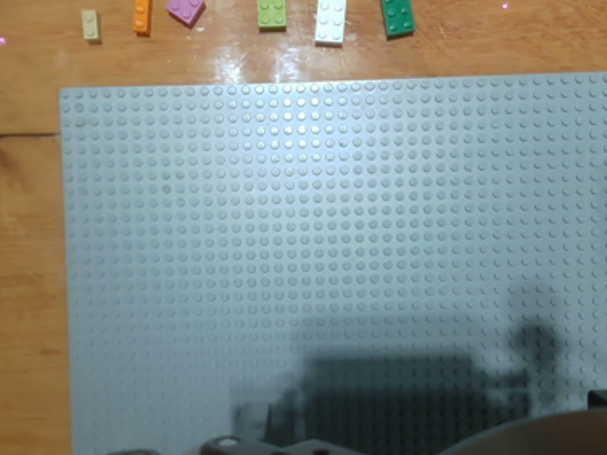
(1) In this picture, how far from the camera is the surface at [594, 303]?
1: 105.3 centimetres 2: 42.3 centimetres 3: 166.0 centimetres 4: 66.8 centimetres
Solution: 2
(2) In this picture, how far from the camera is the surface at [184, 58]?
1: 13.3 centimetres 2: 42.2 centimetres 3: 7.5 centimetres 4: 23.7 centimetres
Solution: 2
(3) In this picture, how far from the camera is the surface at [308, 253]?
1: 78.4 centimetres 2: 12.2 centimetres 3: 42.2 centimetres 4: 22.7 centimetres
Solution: 3
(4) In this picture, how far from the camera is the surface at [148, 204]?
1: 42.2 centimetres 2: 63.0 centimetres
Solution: 1
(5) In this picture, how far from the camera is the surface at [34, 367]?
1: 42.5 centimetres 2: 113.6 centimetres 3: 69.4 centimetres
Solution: 1
